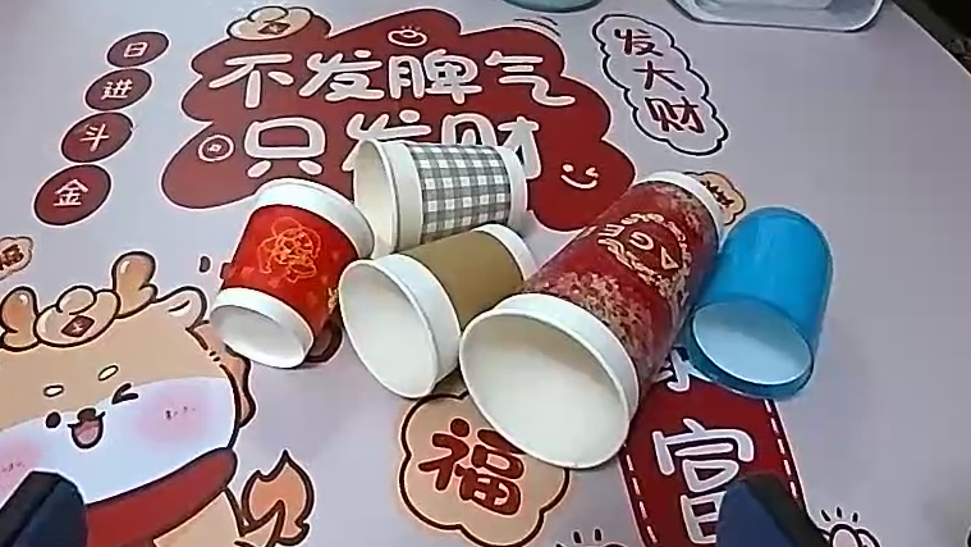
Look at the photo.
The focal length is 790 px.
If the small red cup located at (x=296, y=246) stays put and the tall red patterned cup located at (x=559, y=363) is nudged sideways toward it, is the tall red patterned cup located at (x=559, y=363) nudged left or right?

Left.

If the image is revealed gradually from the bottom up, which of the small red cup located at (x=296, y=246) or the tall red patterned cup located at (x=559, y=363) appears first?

The tall red patterned cup.

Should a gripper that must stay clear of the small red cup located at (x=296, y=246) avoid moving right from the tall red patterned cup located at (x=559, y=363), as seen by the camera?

No.

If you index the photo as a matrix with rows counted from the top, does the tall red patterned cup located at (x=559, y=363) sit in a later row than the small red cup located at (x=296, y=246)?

Yes.

